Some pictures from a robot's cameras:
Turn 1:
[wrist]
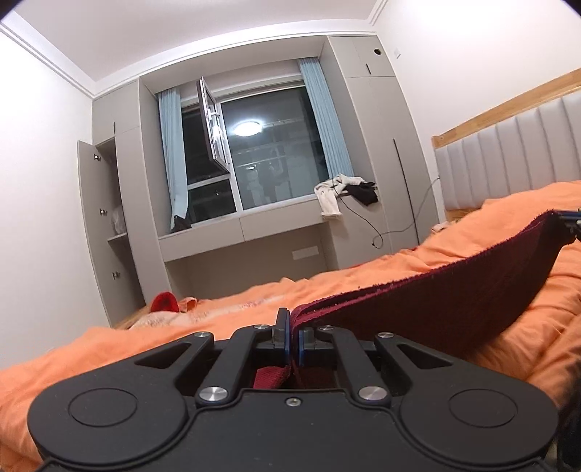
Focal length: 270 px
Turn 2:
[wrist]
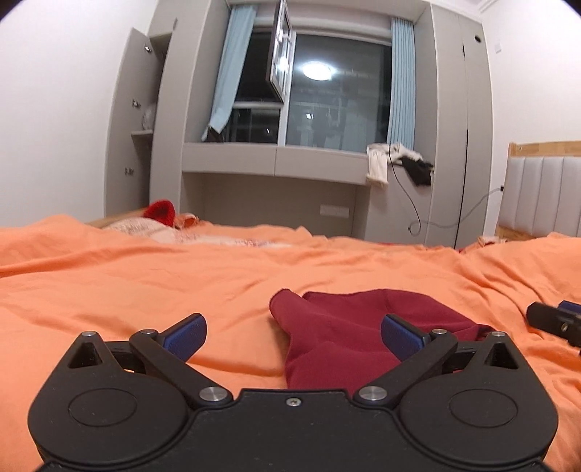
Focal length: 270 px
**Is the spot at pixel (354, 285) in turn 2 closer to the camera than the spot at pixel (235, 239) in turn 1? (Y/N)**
Y

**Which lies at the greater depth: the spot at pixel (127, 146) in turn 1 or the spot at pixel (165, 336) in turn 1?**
the spot at pixel (127, 146) in turn 1

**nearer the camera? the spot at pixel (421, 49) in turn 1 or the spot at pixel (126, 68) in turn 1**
the spot at pixel (421, 49) in turn 1

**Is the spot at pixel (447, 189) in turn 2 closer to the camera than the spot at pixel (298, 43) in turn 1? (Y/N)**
Y

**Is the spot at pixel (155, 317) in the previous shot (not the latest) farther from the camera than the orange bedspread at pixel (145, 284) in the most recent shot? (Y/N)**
Y

